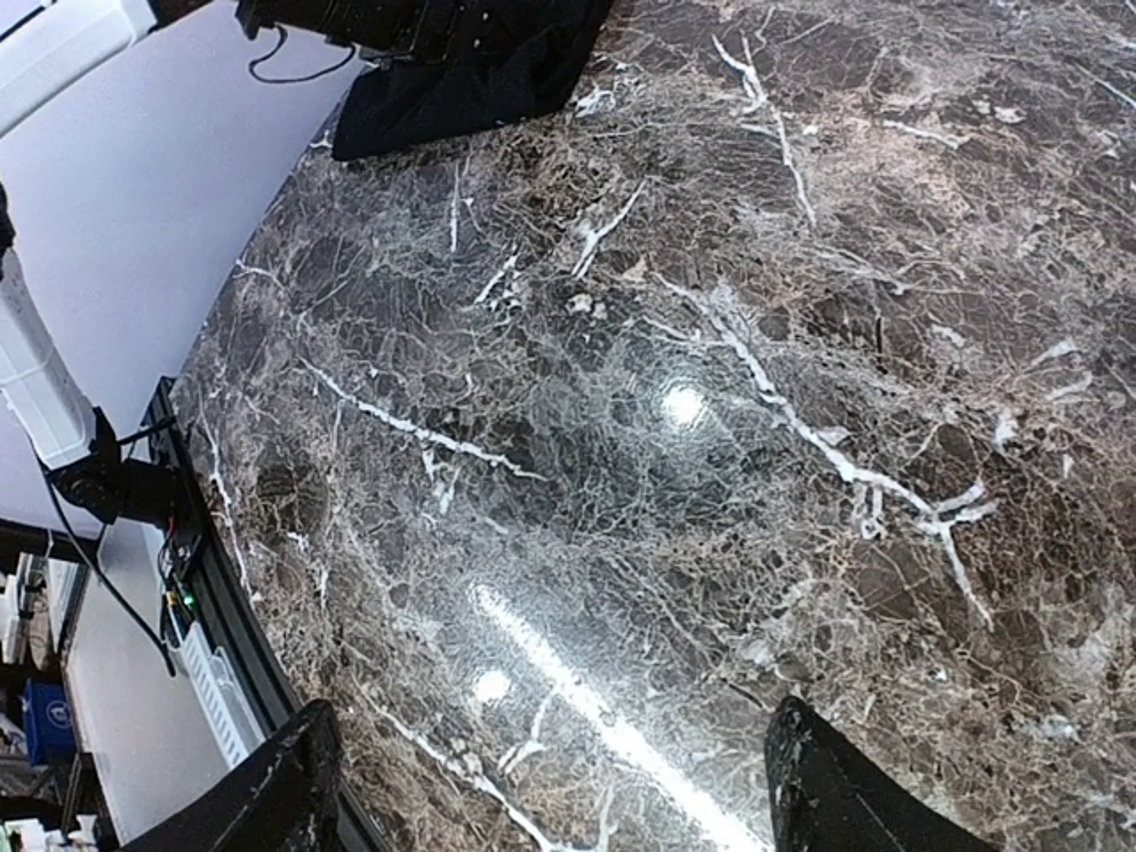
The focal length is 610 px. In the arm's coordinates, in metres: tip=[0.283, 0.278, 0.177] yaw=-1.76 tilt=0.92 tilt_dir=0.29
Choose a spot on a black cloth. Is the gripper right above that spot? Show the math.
Black cloth: at (515, 75)
Going straight down, the gripper lands at: (766, 667)
Gap right in the picture ≈ -0.116 m
Gap up in the picture ≈ 0.391 m
Picture right, in the arm's axes = (cos(yaw), sin(yaw)) = (cos(-1.76), sin(-1.76)) = (-0.188, -0.982)
Picture up, in the arm's axes = (-sin(yaw), cos(yaw)) = (0.982, -0.188)
Move = gap right × picture right + gap up × picture up = -0.116 × (-0.188, -0.982) + 0.391 × (0.982, -0.188) = (0.406, 0.040) m
Goal = tip + move = (0.283, 0.278) + (0.406, 0.040) = (0.689, 0.318) m
Length of the move = √(0.406² + 0.040²) = 0.408 m
Lined up (within 0.02 m)? 0.408 ≥ 0.02, so no
